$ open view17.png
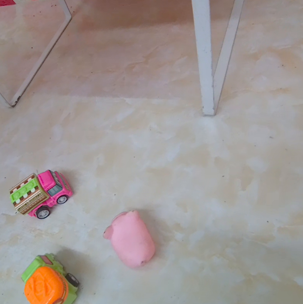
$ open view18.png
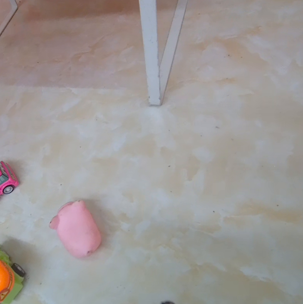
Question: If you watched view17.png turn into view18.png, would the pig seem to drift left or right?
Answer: left

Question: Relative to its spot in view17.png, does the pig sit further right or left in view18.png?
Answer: left

